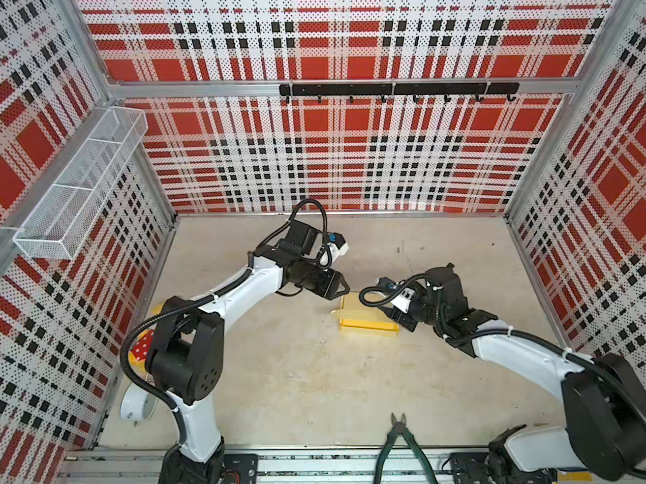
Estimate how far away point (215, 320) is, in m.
0.493
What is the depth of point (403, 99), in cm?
96.1
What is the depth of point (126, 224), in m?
1.022
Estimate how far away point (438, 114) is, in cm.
100.1
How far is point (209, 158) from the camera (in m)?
1.103
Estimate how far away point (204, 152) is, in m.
1.087
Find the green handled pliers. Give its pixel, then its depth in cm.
(398, 427), 80.3 cm
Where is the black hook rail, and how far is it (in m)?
(287, 92), 0.901 m
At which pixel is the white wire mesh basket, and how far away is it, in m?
(85, 181), 0.781 m
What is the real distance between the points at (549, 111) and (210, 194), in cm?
105.1
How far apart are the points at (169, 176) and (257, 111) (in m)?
0.381
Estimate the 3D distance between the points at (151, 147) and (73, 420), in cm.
73.3
